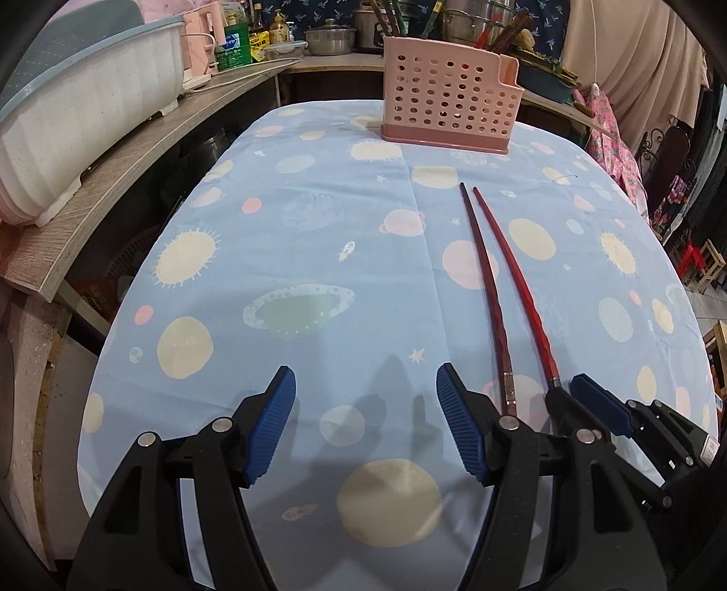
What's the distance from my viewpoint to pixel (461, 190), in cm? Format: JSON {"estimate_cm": 25.8}
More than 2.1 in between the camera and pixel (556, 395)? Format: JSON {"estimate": true}
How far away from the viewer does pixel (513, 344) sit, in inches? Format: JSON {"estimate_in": 6.5}
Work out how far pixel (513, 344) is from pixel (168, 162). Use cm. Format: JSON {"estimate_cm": 76.6}
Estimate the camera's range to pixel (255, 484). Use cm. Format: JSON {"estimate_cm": 11.7}
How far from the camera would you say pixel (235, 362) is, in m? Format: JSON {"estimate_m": 0.158}
